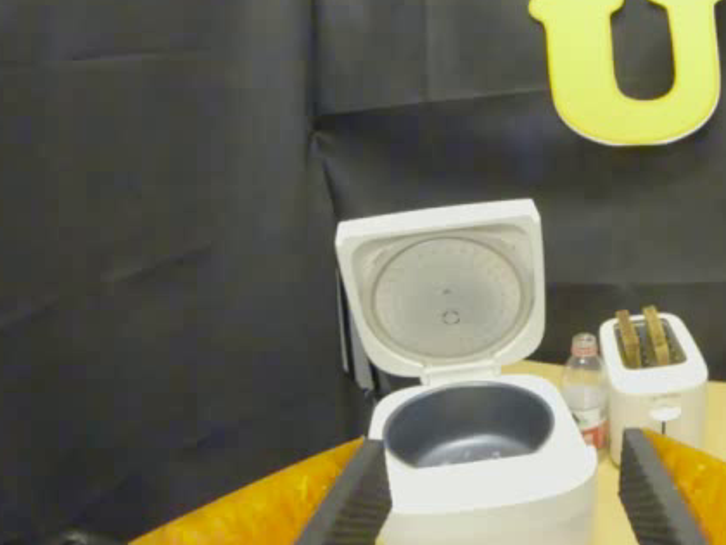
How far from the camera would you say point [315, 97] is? 1244 millimeters.
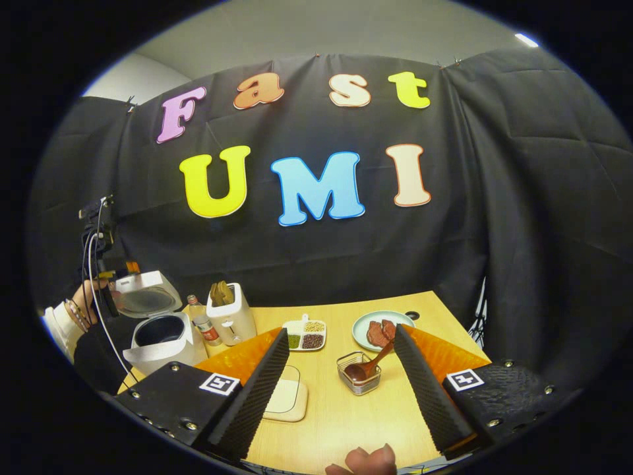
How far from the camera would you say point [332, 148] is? 777 millimeters.
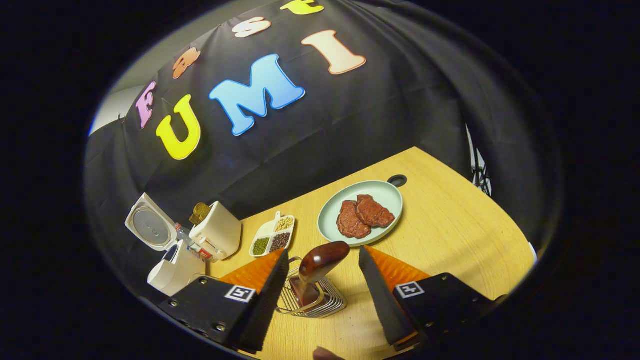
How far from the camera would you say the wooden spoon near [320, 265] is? 115 millimeters.
